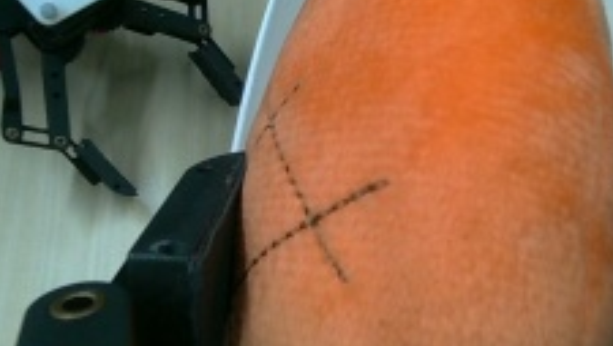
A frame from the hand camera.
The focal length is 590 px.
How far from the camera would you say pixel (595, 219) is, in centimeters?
About 6.7 centimeters
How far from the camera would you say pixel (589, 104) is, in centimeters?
About 6.9 centimeters
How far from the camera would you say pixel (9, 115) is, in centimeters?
About 29.9 centimeters
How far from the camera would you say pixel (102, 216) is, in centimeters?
About 33.8 centimeters
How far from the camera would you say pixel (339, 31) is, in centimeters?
About 7.8 centimeters
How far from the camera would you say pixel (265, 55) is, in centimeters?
About 19.4 centimeters
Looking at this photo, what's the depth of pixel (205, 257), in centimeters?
About 7.2 centimeters
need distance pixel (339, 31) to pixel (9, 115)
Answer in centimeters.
About 26.8 centimeters
